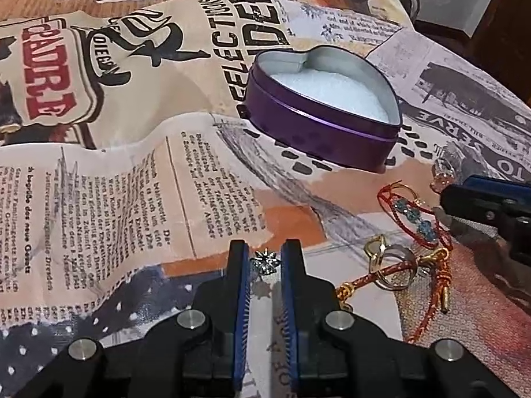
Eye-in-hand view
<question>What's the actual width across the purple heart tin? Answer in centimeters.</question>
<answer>roughly 9.4 centimetres</answer>
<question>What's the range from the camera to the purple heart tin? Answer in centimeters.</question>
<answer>roughly 19.7 centimetres</answer>
